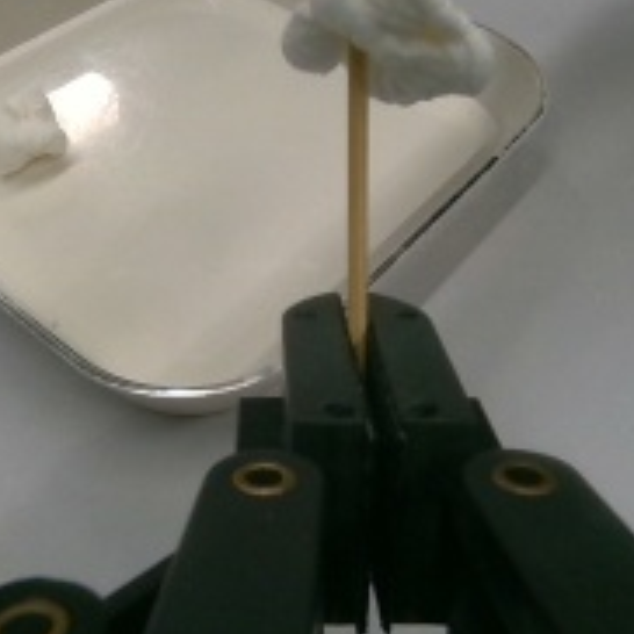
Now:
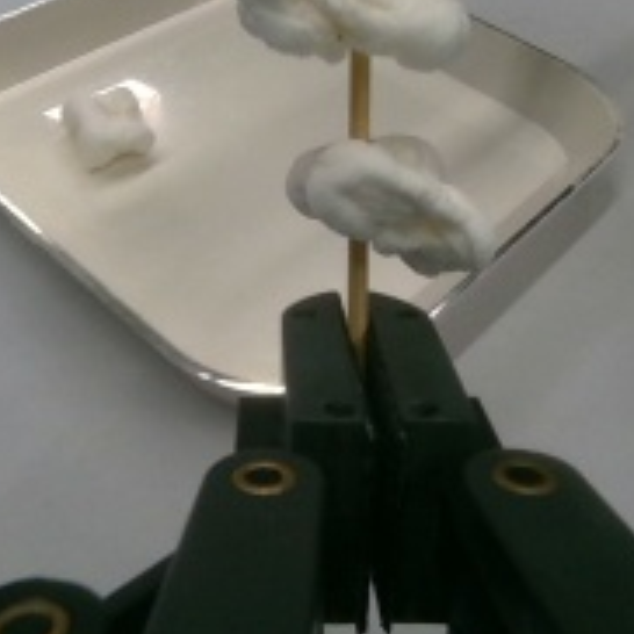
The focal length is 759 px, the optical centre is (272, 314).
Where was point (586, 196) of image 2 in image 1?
[517, 165]
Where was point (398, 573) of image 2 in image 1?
on the gripper
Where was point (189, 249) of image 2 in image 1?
[106, 252]
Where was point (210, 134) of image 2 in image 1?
[126, 130]
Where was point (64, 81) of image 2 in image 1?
out of view
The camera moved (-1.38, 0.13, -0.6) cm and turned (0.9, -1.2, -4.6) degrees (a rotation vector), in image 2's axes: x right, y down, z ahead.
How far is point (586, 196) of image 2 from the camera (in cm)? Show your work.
Match in image 1: (517, 165)
Lens distortion: small
Corrected for the turn = (517, 165) rotated by (-0.9, 1.2, 4.6) degrees = (545, 197)
Disparity in x = 545 - 586 = -41 px
Pixels from centre = 545 - 272 = 273 px
Depth = (focal length * move right - pixels from centre * move ahead) / disparity = (759 * (-1.38) - 273 * (-0.6)) / (-41) = (-1047.42 - (-163.8)) / (-41) = -883.62 / (-41) = 21.6 cm
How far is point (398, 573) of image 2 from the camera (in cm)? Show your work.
Match in image 1: it moves with the camera, so can't triangulate
Depth by eye ≈ 7.6 cm
